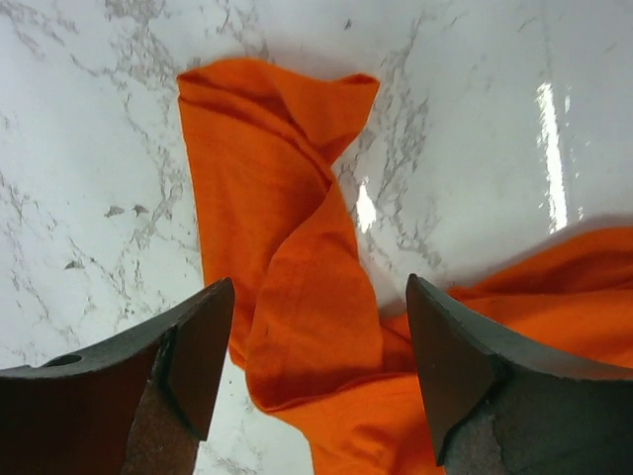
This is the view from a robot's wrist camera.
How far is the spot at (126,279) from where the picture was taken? 10.2 in
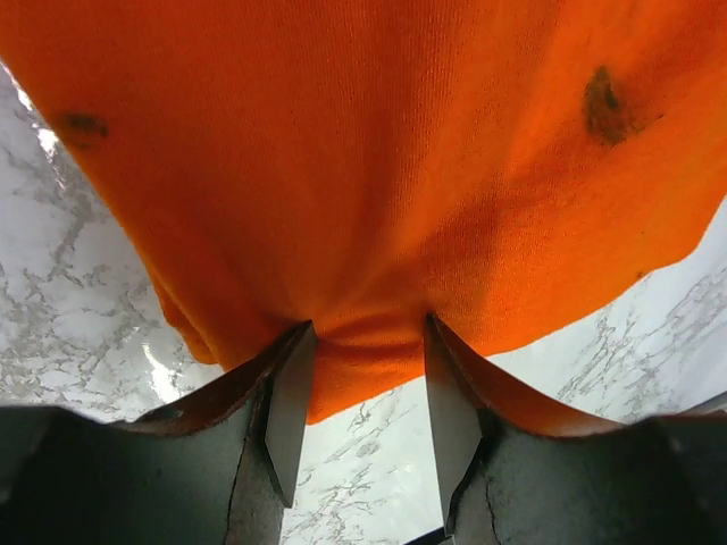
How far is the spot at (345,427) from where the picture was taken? 8.0 in
